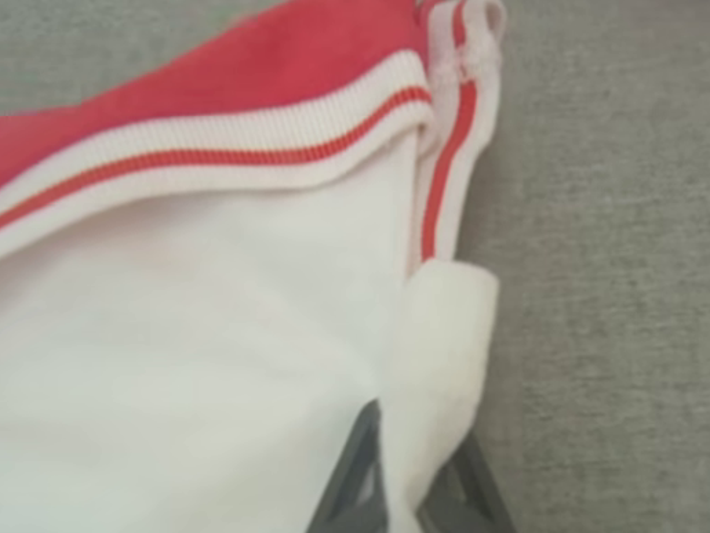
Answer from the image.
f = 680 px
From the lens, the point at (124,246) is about 0.128 m away.
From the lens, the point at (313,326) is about 0.112 m away.
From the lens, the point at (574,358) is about 0.107 m away.
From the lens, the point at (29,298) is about 0.126 m away.
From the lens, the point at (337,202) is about 0.124 m away.
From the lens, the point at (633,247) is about 0.118 m away.
